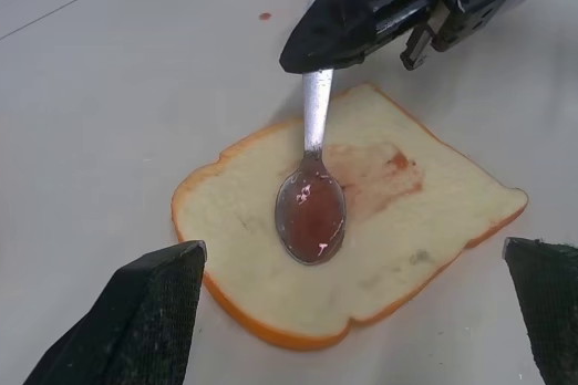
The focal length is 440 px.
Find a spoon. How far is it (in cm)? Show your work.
Location: (311, 196)
Opposite edges: (310, 73), (310, 264)
Apparent span = 264 - 73 = 191 px
Real span ≈ 8.3 cm
Depth = focal length · real span / apparent span = 440 · 8.3 / 191 = 19.1 cm
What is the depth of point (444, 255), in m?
0.183
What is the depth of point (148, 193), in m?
0.204
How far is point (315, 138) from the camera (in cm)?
19.5
